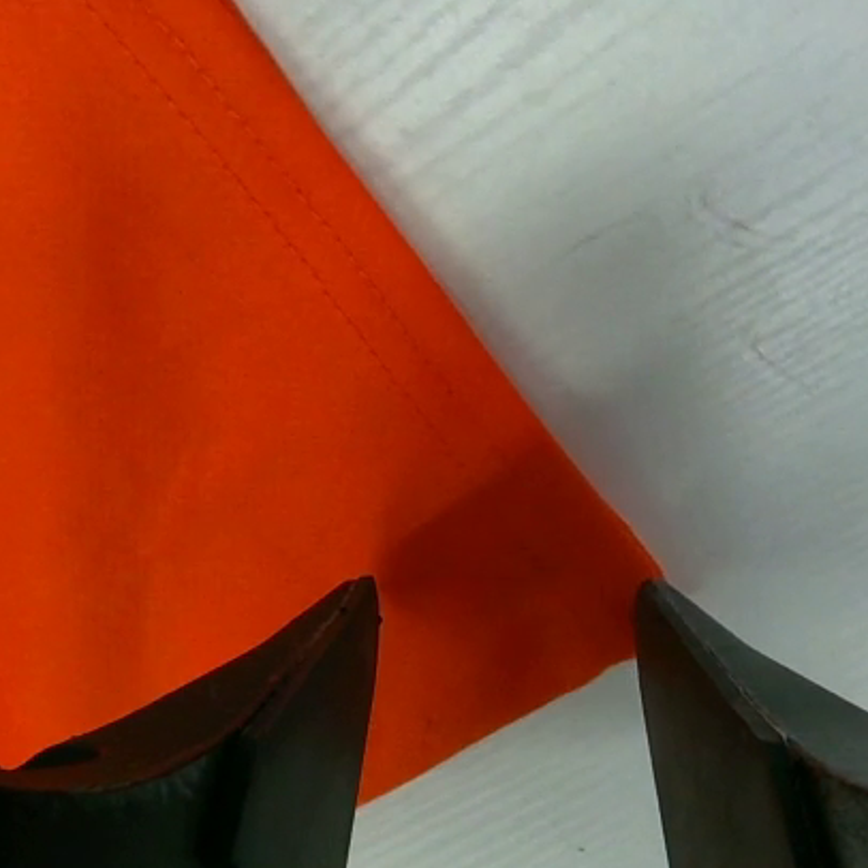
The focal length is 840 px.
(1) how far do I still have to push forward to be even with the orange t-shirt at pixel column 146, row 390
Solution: It's 28 millimeters.
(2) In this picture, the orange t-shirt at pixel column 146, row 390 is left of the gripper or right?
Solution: Left!
